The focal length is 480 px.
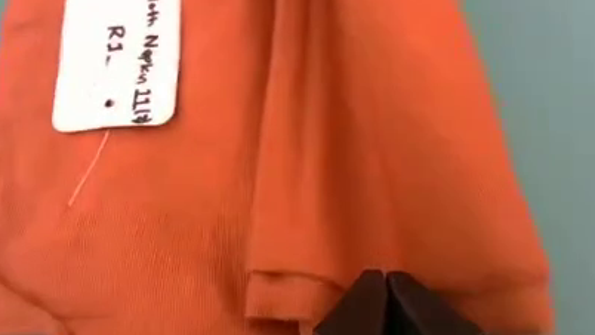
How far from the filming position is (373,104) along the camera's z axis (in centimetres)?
13.5

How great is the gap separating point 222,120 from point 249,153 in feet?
0.05

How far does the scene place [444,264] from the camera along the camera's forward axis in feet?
0.37

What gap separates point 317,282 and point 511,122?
3.82 inches

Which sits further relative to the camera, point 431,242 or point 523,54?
point 523,54

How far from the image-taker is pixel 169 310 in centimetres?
13.3

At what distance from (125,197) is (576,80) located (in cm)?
16.8

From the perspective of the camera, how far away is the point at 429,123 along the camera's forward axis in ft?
0.41

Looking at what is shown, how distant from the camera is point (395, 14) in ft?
0.47

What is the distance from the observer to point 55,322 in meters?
0.13

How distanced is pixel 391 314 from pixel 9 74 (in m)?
0.16

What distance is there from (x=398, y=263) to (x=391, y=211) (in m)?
0.01

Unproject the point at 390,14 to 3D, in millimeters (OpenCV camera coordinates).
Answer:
(28, -45, 143)

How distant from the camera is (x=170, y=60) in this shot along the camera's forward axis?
0.559ft

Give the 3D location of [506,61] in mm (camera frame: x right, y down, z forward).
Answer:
(82, -41, 184)

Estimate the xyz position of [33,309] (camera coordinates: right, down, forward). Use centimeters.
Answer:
(-7.2, 3.9, 13.4)

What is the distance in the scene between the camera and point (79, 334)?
132 millimetres

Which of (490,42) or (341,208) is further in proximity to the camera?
(490,42)

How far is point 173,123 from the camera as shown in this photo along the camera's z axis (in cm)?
16.1

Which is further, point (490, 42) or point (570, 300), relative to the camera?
point (490, 42)

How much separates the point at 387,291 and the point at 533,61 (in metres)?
0.14
